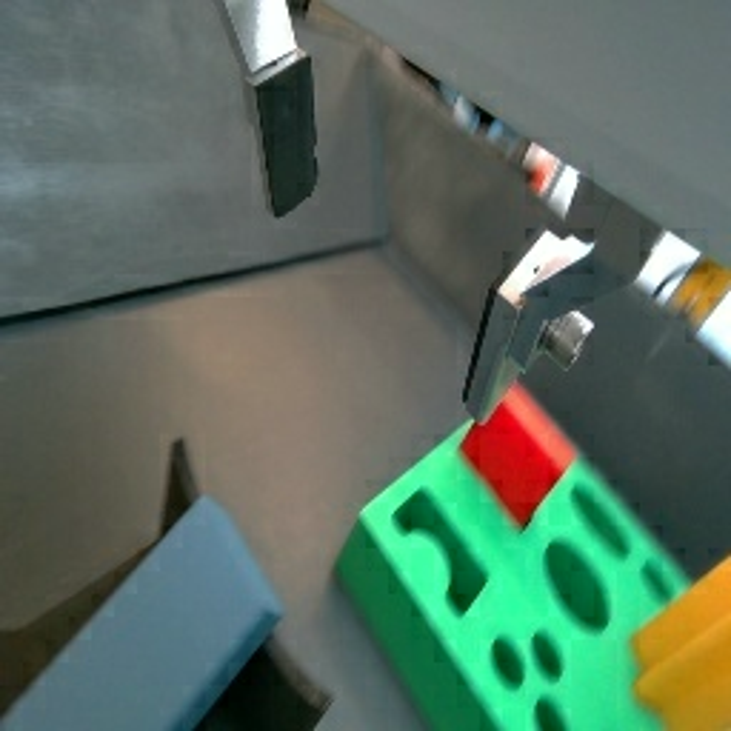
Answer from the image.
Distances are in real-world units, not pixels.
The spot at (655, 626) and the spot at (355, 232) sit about 43.3 centimeters from each other.
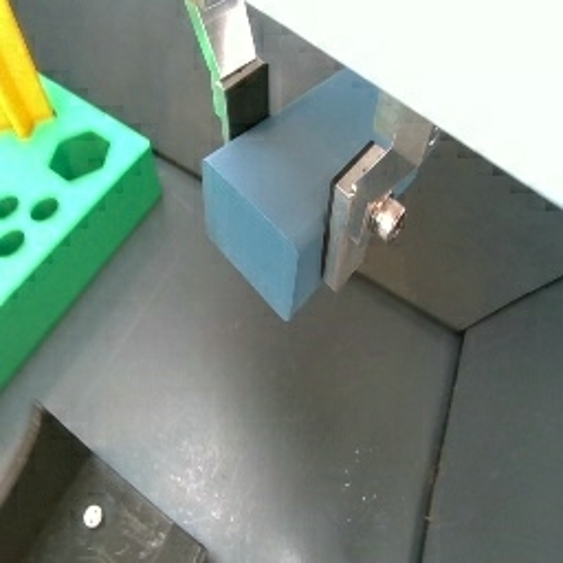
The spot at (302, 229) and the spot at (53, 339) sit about 25.9 centimeters from each other.
